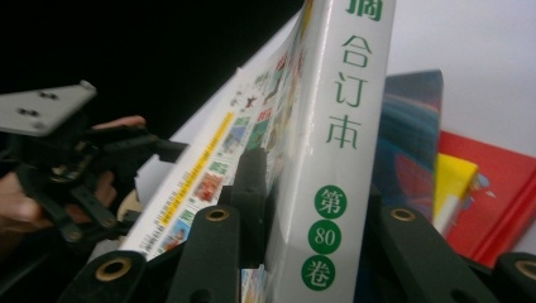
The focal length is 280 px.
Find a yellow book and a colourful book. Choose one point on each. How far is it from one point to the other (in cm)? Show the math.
Yellow book: at (456, 171), depth ~ 14.0 cm
Colourful book: at (496, 217), depth ~ 13.2 cm
Difference across the image ~ 2.6 cm
Depth difference = 14.0 - 13.2 = 0.8 cm
Total distance = sqrt(difference across the image**2 + depth difference**2) = sqrt(2.6**2 + 0.8**2) = 2.7 cm
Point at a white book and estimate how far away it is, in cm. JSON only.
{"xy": [324, 136], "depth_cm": 6.5}
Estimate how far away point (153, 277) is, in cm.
6.2
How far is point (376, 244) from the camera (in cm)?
7.3
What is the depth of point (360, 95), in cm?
6.7
